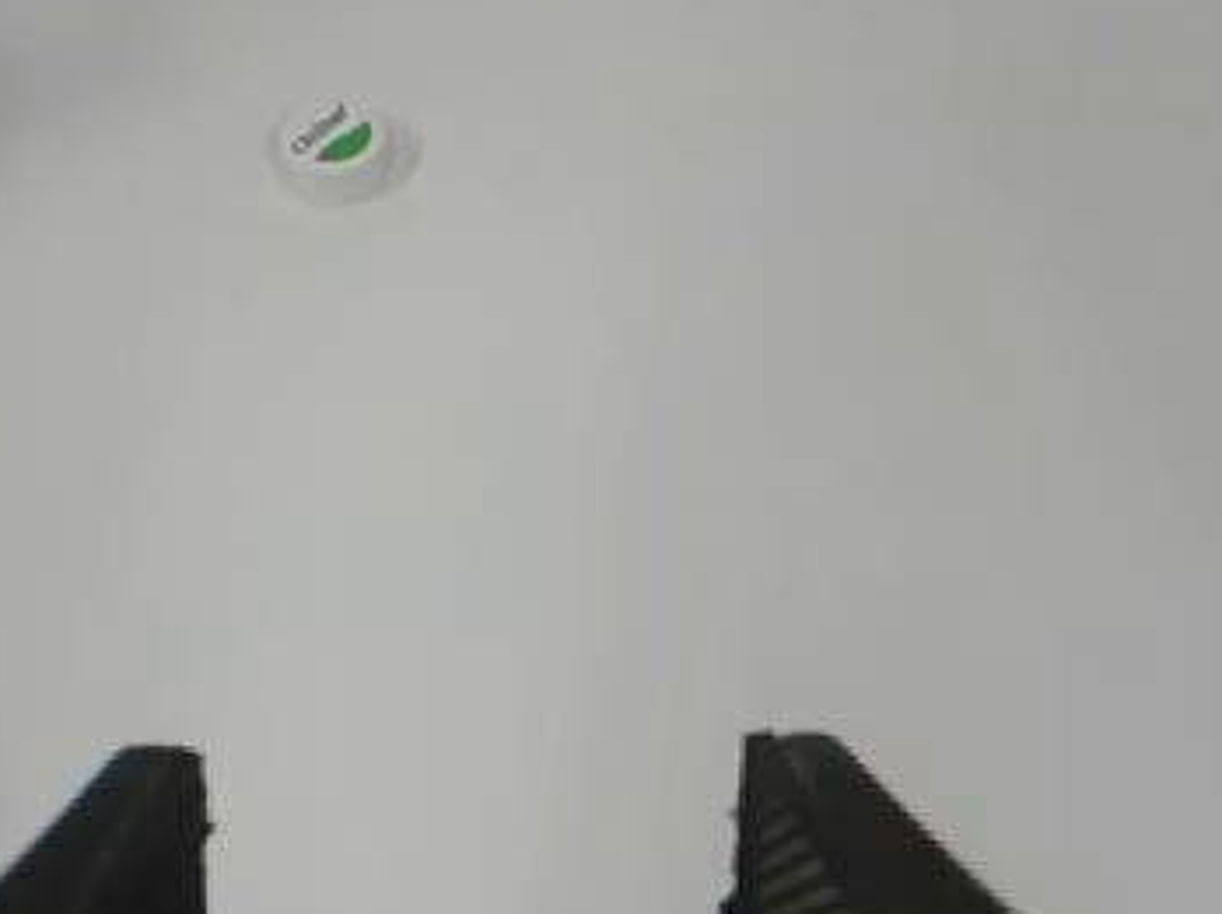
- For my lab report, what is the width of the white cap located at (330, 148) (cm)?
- 3.5 centimetres
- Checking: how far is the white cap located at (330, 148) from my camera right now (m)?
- I'd say 0.485 metres.
